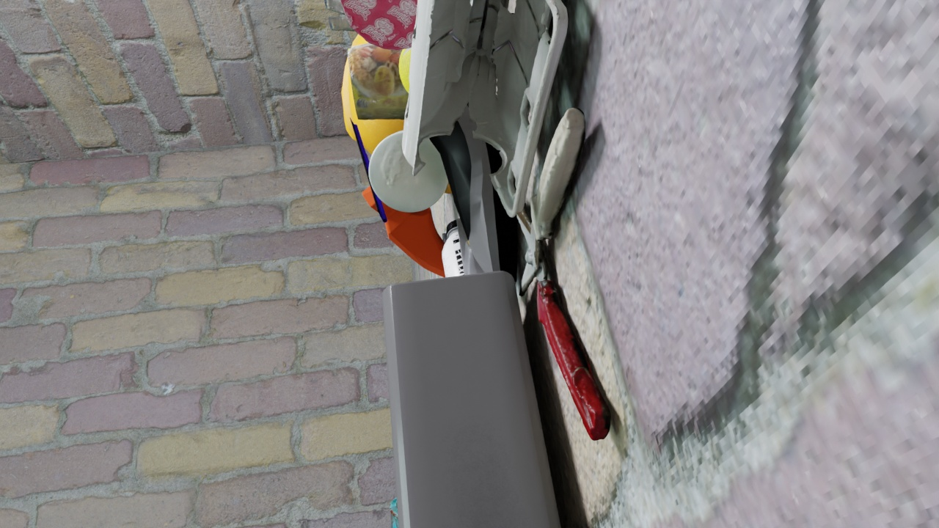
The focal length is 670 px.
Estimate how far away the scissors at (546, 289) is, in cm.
35.0
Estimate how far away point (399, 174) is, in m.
0.608
